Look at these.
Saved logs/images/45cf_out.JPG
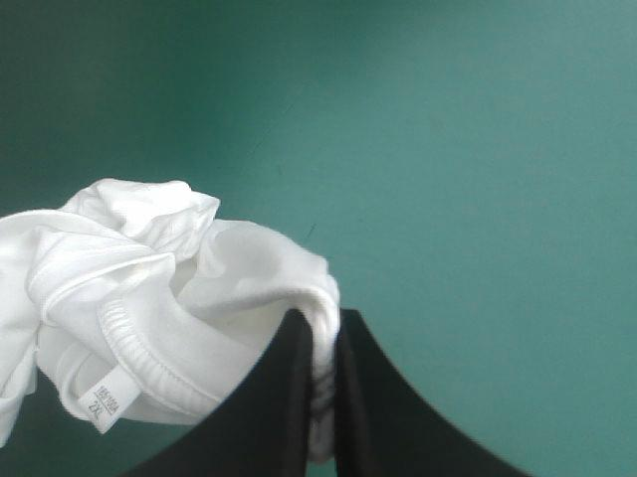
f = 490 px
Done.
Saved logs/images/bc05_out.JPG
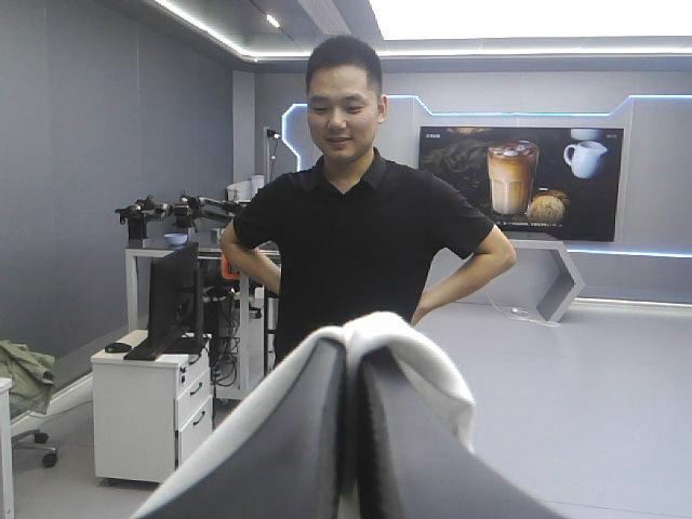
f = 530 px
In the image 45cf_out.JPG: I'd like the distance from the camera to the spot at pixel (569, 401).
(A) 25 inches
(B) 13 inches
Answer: (B)
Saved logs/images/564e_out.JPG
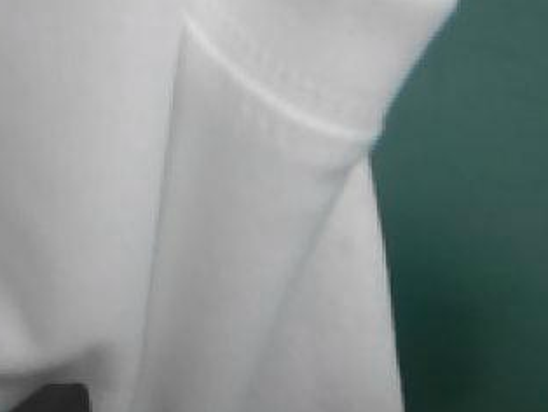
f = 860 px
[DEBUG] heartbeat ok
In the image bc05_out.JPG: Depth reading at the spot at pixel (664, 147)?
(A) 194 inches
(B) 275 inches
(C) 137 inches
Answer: (A)
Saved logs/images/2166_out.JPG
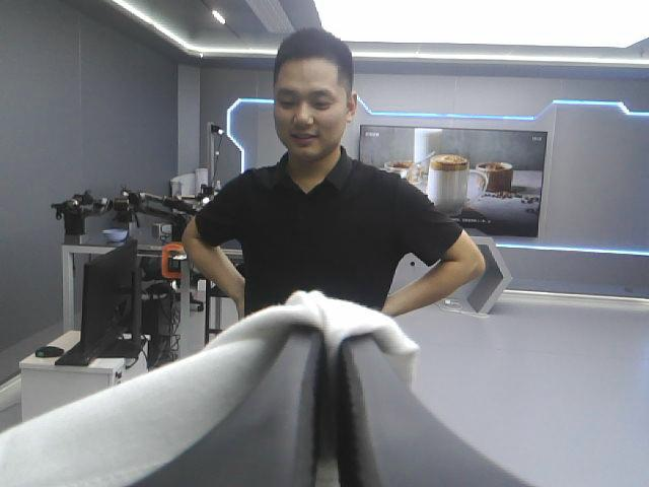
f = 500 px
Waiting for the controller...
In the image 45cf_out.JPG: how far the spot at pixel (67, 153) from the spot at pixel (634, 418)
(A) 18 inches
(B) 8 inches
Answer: (A)
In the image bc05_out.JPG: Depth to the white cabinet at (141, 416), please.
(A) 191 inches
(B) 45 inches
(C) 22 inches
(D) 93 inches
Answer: (D)
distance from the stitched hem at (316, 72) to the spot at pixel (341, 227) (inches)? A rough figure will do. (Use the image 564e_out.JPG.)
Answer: 1 inch
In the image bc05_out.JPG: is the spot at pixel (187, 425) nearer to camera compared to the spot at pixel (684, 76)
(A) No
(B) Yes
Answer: (B)
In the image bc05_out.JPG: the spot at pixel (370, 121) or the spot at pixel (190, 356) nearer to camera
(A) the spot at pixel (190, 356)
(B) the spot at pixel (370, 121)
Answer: (B)
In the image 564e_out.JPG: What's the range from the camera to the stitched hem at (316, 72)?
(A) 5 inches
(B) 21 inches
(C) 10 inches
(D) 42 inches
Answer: (A)
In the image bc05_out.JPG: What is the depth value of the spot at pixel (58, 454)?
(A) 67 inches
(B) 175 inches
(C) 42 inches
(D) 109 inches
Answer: (D)
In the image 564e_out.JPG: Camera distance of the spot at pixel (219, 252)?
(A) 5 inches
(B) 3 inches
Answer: (A)
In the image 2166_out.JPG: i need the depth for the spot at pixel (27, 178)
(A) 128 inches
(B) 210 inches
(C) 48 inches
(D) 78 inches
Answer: (A)
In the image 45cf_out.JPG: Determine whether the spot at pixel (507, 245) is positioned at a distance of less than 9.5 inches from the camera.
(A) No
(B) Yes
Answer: (A)
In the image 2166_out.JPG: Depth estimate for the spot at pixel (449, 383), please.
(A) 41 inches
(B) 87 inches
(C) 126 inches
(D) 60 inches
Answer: (C)
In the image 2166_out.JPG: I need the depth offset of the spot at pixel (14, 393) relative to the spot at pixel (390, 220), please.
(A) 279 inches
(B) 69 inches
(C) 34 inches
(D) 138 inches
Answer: (B)
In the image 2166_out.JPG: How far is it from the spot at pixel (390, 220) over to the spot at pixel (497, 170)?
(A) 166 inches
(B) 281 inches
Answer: (A)
